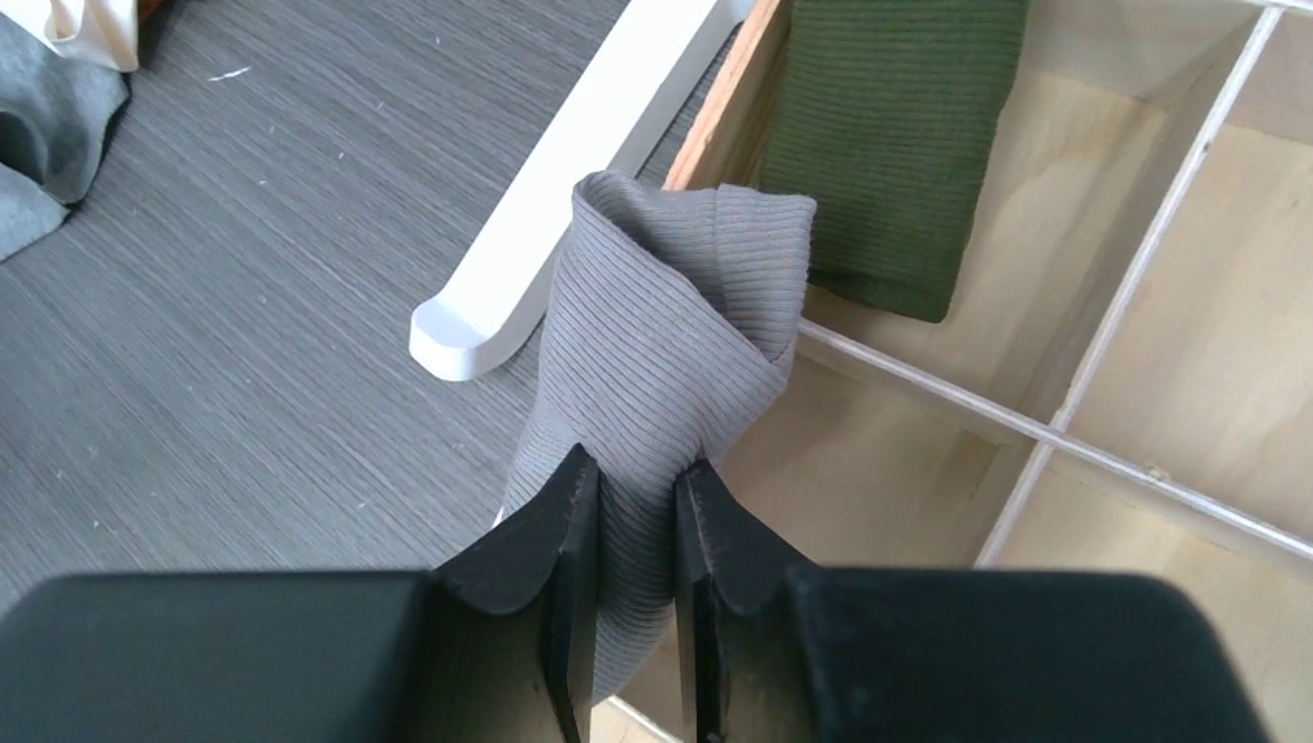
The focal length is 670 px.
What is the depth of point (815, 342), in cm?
17.6
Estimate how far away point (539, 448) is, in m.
0.13
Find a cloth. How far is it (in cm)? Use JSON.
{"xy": [668, 305], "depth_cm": 12.3}
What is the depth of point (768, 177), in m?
0.18
